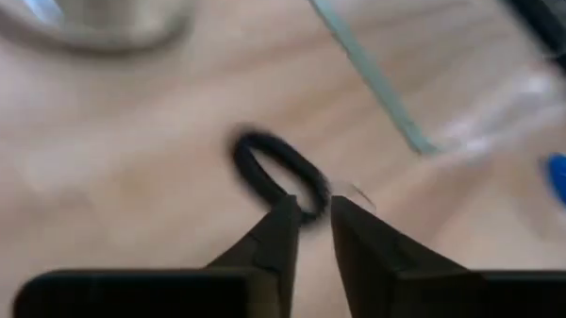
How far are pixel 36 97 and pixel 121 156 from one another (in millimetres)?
39

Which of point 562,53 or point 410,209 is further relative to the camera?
point 562,53

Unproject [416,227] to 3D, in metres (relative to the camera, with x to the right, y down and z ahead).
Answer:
(0.079, 0.041, 0.179)

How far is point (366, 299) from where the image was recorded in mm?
72

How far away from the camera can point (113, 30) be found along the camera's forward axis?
13.0 centimetres

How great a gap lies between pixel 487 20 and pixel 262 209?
0.364 metres

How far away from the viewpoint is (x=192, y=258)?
12.3 centimetres

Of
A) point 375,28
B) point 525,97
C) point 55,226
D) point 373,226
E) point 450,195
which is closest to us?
point 373,226

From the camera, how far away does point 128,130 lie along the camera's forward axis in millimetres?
132

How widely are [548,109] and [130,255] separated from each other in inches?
16.07

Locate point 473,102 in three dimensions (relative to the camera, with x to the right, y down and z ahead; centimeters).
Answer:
(16.5, -4.9, 26.1)

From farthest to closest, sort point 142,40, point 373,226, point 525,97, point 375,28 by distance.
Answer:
point 525,97 > point 375,28 > point 142,40 > point 373,226

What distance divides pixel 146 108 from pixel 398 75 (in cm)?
17.9

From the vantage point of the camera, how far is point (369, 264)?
0.224ft

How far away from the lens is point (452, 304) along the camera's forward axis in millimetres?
40

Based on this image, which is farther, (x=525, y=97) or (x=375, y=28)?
(x=525, y=97)

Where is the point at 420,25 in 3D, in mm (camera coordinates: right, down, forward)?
(125, -121, 273)

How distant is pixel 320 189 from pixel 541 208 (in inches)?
8.30

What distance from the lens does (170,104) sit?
0.145 m

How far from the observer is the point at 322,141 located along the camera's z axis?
6.85 inches

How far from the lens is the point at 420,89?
0.769ft

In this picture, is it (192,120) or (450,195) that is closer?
(192,120)

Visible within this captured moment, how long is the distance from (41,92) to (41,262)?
0.067 m
